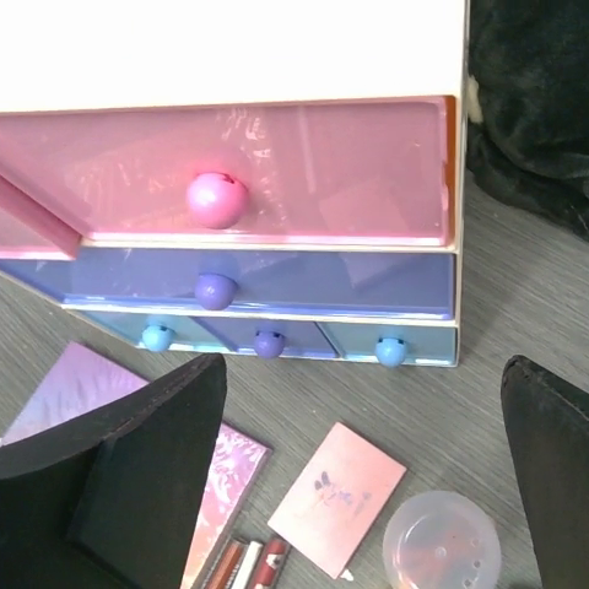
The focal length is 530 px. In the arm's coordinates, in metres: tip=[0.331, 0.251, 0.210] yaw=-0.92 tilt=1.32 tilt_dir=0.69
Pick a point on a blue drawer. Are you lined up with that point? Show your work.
Blue drawer: pixel (291, 282)
Going straight down, the gripper lands at: (408, 467)
Error right in the picture ~ -0.042 m
Error up in the picture ~ 0.062 m
Picture right, in the arm's axes = (cos(yaw), sin(yaw)) = (cos(-0.92), sin(-0.92)) = (0.606, -0.796)
Picture up, in the arm's axes = (-sin(yaw), cos(yaw)) = (0.796, 0.606)
Move = error right * picture right + error up * picture up = -0.042 * (0.606, -0.796) + 0.062 * (0.796, 0.606) = (0.024, 0.071) m
Target = tip + move = (0.331, 0.251) + (0.024, 0.071) = (0.355, 0.322) m
Distance to move = sqrt(0.024**2 + 0.071**2) = 0.075 m
Lined up (within 0.02 m)? 0.075 >= 0.02, so no
